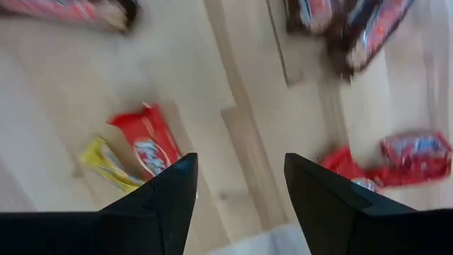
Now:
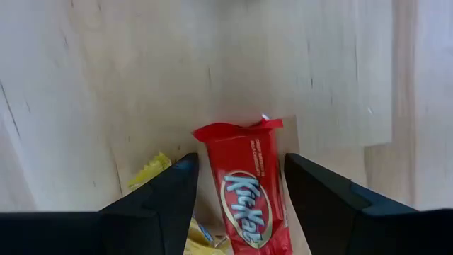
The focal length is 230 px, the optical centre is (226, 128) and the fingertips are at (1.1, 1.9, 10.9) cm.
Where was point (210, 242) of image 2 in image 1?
[135, 183]
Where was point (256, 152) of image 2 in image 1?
[148, 126]
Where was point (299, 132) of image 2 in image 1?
[178, 108]
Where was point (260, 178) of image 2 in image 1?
[154, 140]
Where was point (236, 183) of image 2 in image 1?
[143, 146]
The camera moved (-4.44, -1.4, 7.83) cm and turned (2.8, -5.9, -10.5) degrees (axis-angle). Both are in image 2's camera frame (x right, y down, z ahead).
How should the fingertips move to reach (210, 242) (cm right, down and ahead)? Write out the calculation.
In image 1: (135, 183)
Lens distortion: small
With the camera's turn undone = (135, 183) rotated by (-2.8, 5.9, 10.5) degrees = (151, 178)
Shift in y = 178 - 242 = -64 px
Pixels from centre = 178 - 128 = 50 px
Depth = (focal length · move down - pixels from centre · move ahead) / shift = (230 · (-1.4) - 50 · 7.83) / (-64) = (-322 - 391.5) / (-64) = -713.5 / (-64) = 11.1 cm
Right of the camera = (x - centre x) · depth / focal length = (210 - 226) · 11.1 / 230 = -0.8 cm
Down from the camera = (y - centre y) · depth / focal length = (242 - 128) · 11.1 / 230 = 5.5 cm
Offset = (right, down, depth) - fingertips = (-0.8, 5.5, 11.1) - (1.1, 1.9, 10.9) = (-1.9, 3.6, 0.2) cm
Between the fingers? no
